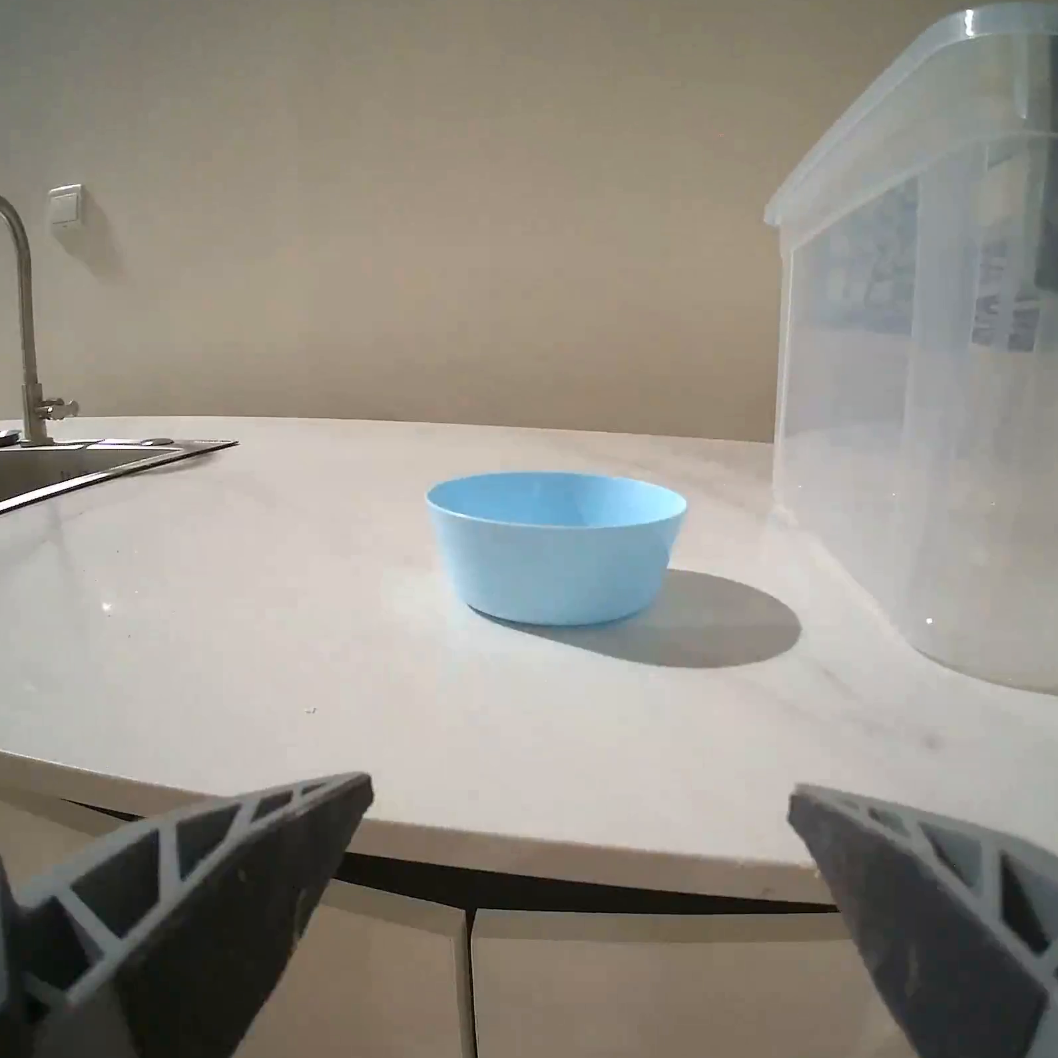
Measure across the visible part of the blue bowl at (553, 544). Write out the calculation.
Physical span ≈ 9.9 cm
Opposite edges: (439, 547), (672, 552)
Span in the image = √((672 - 439)² + (552 - 547)²) = 233 px
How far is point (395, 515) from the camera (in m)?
0.44
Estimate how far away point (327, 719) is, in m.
0.20
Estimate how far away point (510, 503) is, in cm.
34.2
